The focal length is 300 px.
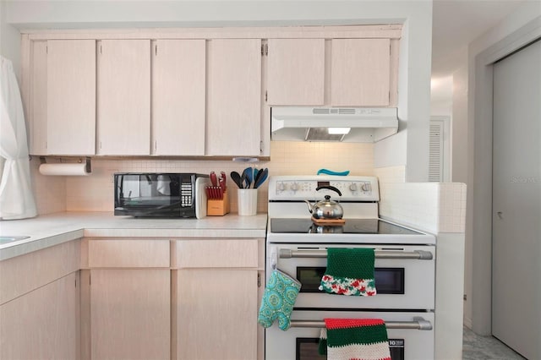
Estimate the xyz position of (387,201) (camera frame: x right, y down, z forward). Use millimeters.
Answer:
(794, 146, 2027)

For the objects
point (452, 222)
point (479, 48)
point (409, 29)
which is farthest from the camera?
point (479, 48)

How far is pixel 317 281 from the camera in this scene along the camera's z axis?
1479 mm

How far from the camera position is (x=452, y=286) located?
1452 mm

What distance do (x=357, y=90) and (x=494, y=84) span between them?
50.3 inches

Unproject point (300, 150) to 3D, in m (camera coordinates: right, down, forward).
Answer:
(0.23, -0.23, 2.29)

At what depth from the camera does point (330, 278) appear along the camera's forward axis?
141cm

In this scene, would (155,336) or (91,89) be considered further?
(91,89)

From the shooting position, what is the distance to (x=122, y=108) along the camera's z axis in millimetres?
1950

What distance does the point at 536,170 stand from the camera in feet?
6.39

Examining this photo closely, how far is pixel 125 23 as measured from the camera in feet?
6.23

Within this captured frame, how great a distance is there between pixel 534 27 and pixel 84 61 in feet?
9.53

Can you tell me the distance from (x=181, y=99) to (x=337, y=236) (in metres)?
1.30

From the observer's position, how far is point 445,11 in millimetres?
2057

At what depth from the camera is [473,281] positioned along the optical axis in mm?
2406

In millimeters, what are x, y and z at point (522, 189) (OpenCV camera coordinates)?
(1719, 66, 2037)

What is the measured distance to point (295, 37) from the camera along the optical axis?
6.30ft

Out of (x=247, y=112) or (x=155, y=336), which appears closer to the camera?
(x=155, y=336)

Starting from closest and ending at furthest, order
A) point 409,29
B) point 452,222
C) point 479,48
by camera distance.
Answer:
point 452,222
point 409,29
point 479,48

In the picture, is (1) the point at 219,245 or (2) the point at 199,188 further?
(2) the point at 199,188

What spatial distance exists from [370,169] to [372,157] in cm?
9

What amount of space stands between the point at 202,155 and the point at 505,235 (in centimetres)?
224

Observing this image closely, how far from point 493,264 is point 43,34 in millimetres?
3603
